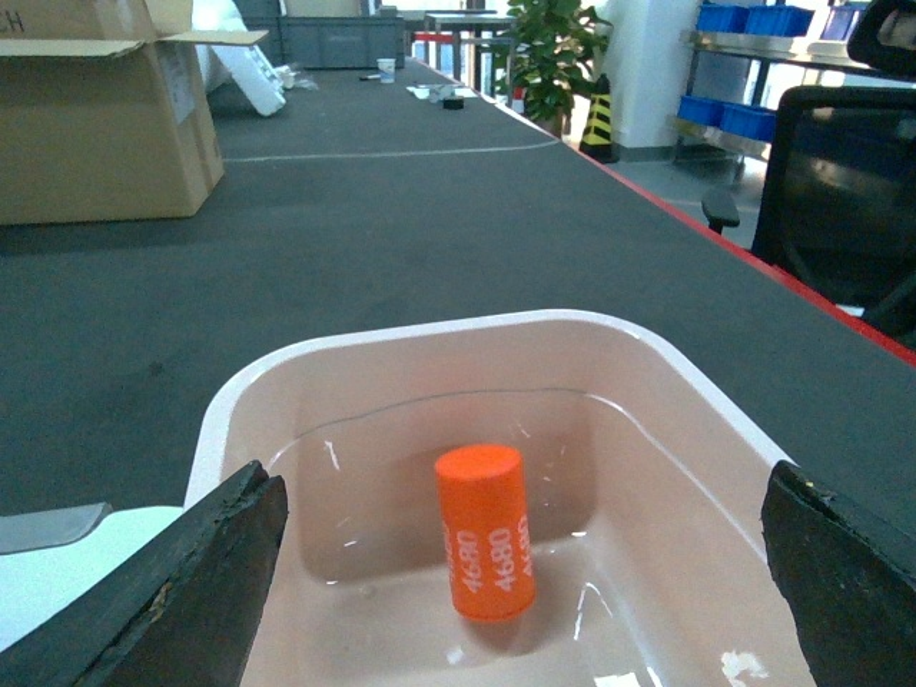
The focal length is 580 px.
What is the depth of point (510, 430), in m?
0.352
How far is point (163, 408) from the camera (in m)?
0.507
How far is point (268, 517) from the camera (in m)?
0.094
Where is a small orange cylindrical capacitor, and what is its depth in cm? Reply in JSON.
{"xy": [487, 533], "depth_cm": 30.3}
